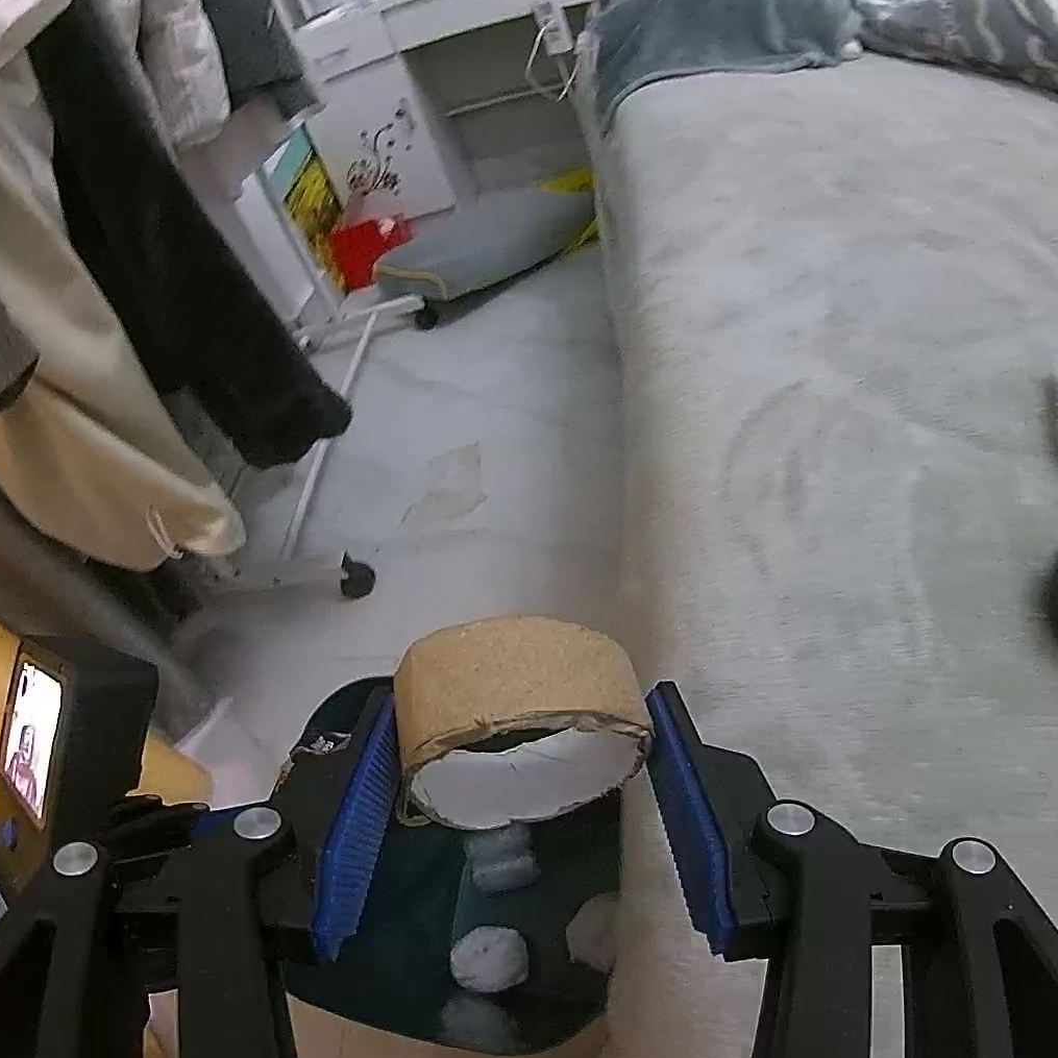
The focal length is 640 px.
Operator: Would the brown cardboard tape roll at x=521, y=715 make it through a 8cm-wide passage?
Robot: Yes
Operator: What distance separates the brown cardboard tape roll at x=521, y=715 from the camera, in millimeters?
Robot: About 92mm
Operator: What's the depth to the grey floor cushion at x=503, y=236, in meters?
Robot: About 1.23m
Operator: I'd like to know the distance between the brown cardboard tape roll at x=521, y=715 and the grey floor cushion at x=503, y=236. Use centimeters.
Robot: About 131cm
